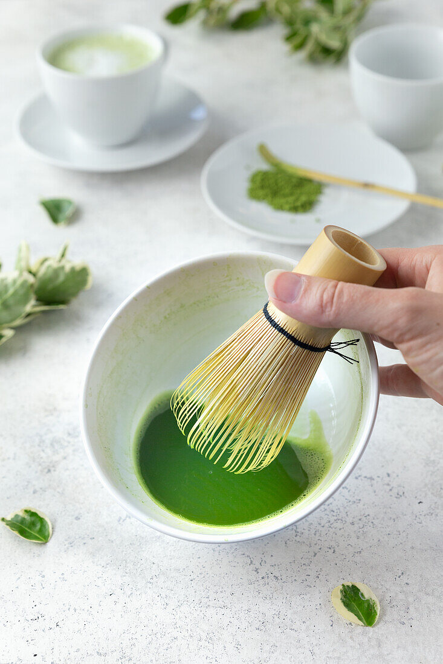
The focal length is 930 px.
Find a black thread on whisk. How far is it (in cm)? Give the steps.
Pixel: (308, 346)
Opposite edges: (265, 317), (358, 360)
Apparent span = sqrt((358 - 265)**2 + (360 - 317)**2) = 102 px
Real span ~ 4.6 cm
Distance from the camera = focal length * real span / apparent span = 930 * 4.6 / 102 = 41.9 cm
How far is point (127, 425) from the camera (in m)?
0.450
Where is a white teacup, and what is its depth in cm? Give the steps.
Pixel: (104, 93)
Opposite edges: (46, 92), (158, 87)
Apparent span = sqrt((158 - 46)**2 + (92 - 87)**2) = 112 px
Real span ~ 7.3 cm
Distance from the camera = focal length * real span / apparent span = 930 * 7.3 / 112 = 60.6 cm
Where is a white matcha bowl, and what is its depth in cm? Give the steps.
Pixel: (176, 350)
Opposite edges: (90, 360), (374, 413)
Apparent span = sqrt((374 - 90)**2 + (413 - 360)**2) = 289 px
Real span ~ 13.9 cm
Distance from the camera = focal length * real span / apparent span = 930 * 13.9 / 289 = 44.7 cm
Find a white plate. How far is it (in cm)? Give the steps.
Pixel: (315, 156)
Opposite edges: (202, 184), (415, 178)
Apparent span = sqrt((415 - 202)**2 + (184 - 178)**2) = 213 px
Real span ~ 14.0 cm
Distance from the camera = focal length * real span / apparent span = 930 * 14.0 / 213 = 61.1 cm
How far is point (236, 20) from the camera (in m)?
0.792
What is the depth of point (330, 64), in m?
0.748
